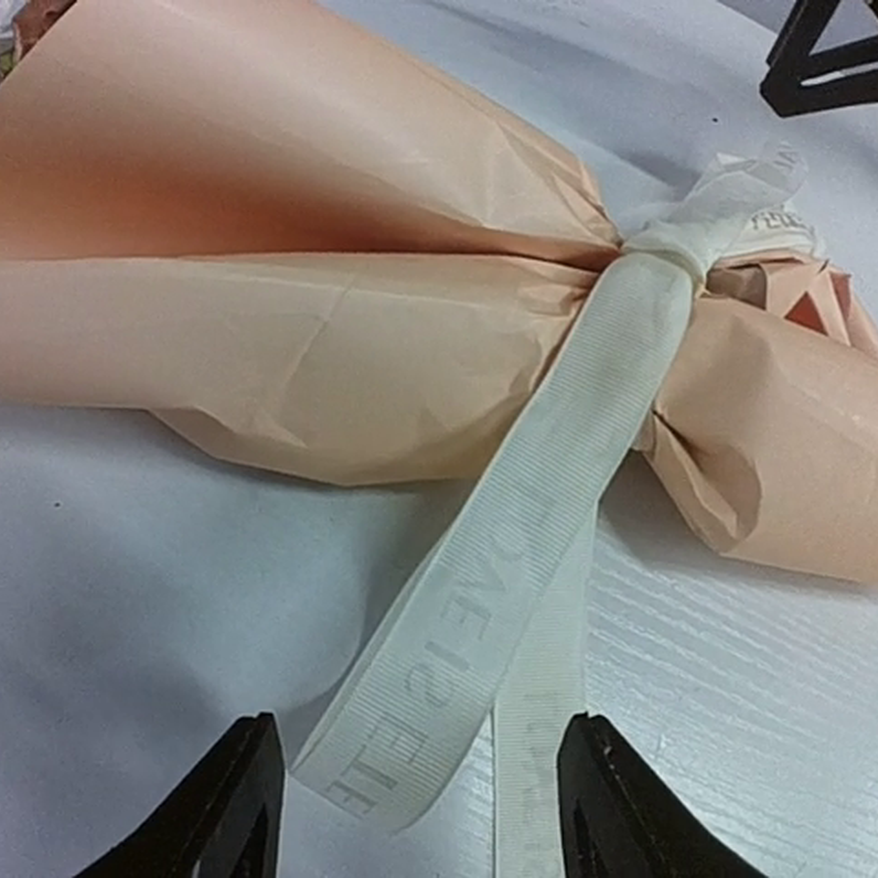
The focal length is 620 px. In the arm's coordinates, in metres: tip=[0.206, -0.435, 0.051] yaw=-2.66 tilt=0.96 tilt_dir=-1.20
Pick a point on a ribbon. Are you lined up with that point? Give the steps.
Ribbon: at (542, 533)
Going straight down, the gripper lands at: (421, 742)
Error right in the picture ≈ 0.024 m
Error up in the picture ≈ 0.041 m
Picture right, in the arm's axes = (cos(yaw), sin(yaw)) = (cos(-2.66), sin(-2.66)) = (-0.886, -0.463)
Picture up, in the arm's axes = (-sin(yaw), cos(yaw)) = (0.463, -0.886)
Move = error right · picture right + error up · picture up = 0.024 · (-0.886, -0.463) + 0.041 · (0.463, -0.886) = (-0.002, -0.047) m
Target = tip + move = (0.206, -0.435) + (-0.002, -0.047) = (0.204, -0.482) m
Length of the move = √((-0.002)² + (-0.047)²) = 0.047 m
Lined up (within 0.02 m)? 0.047 ≥ 0.02, so no
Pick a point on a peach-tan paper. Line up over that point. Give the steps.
Peach-tan paper: at (262, 293)
Going straight down, the gripper lands at: (421, 742)
Error right in the picture ≈ -0.034 m
Error up in the picture ≈ 0.075 m
Picture right, in the arm's axes = (cos(yaw), sin(yaw)) = (cos(-2.66), sin(-2.66)) = (-0.886, -0.463)
Picture up, in the arm's axes = (-sin(yaw), cos(yaw)) = (0.463, -0.886)
Move = error right · picture right + error up · picture up = -0.034 · (-0.886, -0.463) + 0.075 · (0.463, -0.886) = (0.065, -0.051) m
Target = tip + move = (0.206, -0.435) + (0.065, -0.051) = (0.271, -0.486) m
Length of the move = √(0.065² + (-0.051)²) = 0.083 m
Lined up to begin with (within 0.02 m)? 0.083 ≥ 0.02, so no
